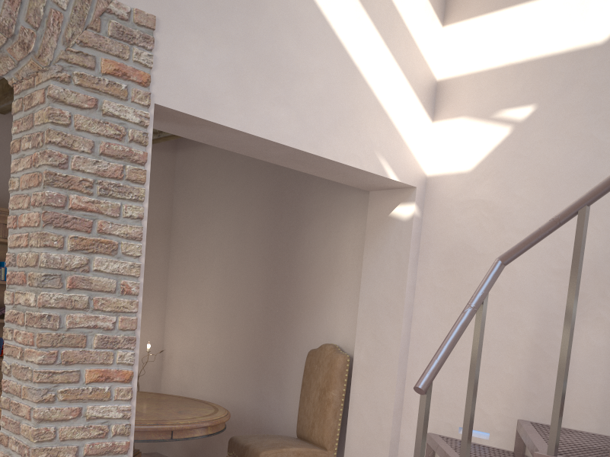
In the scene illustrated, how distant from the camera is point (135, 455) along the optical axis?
4.31m

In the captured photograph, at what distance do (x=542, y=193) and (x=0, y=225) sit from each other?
12.3 feet

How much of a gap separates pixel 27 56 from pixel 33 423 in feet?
4.62

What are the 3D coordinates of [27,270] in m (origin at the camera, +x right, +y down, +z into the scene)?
(-1.14, 0.17, 2.89)

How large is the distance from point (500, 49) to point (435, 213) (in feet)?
3.09

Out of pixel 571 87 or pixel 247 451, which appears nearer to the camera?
pixel 571 87

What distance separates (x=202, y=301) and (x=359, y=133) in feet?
8.49

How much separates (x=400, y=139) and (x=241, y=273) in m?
1.97

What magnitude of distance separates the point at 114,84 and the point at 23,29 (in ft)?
1.23

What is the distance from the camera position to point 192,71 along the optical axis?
130 inches

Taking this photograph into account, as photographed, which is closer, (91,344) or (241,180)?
(91,344)

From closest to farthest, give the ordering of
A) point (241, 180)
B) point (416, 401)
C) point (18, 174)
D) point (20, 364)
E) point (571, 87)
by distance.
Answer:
point (20, 364)
point (18, 174)
point (571, 87)
point (416, 401)
point (241, 180)

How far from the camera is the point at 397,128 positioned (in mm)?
4235

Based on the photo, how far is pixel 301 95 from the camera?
12.3 ft

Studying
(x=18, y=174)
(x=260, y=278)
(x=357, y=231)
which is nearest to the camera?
(x=18, y=174)

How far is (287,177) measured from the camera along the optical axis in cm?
541

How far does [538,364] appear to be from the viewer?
3.62 meters

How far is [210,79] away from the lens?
3.37m

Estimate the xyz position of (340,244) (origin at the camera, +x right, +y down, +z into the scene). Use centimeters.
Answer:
(25, 12, 488)

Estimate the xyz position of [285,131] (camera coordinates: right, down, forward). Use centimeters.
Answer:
(-10, -46, 366)

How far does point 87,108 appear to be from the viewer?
2.95m

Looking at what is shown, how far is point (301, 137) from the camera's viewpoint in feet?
12.2
